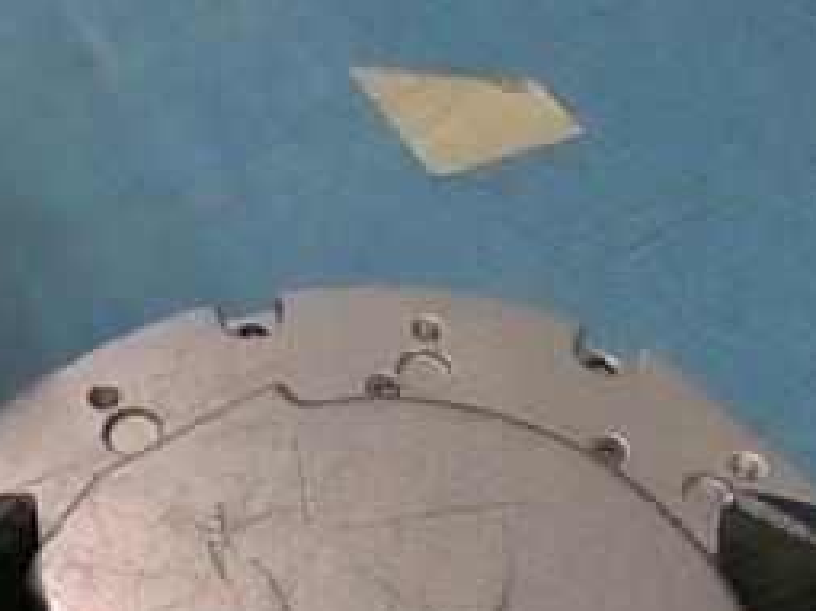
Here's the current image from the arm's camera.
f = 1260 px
the small pale scrap at [456, 119] major axis length (inches) = 1
